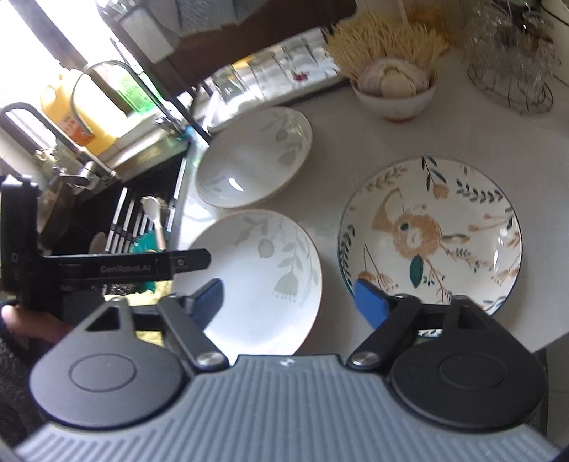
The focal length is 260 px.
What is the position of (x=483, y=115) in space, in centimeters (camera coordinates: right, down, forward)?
(27.7, -14.3, 27.5)

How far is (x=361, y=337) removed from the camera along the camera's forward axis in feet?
0.716

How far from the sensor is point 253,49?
385mm

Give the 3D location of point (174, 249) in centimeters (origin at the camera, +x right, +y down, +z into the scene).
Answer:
(-16.9, 4.9, 36.5)

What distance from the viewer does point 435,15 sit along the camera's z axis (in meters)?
0.313

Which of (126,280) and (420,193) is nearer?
(126,280)

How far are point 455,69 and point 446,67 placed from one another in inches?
0.64

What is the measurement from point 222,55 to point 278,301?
15.88 inches

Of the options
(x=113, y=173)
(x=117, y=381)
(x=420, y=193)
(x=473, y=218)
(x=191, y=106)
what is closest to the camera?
(x=117, y=381)

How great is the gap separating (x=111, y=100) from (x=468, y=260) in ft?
2.935

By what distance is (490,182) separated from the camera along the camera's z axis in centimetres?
20.3

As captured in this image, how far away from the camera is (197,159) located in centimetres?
45.8

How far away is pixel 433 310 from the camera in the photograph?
0.079m

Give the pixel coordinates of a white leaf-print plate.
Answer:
(253,155)

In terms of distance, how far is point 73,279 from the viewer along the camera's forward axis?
133 millimetres

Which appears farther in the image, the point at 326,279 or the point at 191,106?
the point at 191,106

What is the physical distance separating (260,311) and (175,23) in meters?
0.399

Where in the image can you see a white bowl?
(394, 103)

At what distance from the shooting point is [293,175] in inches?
11.84
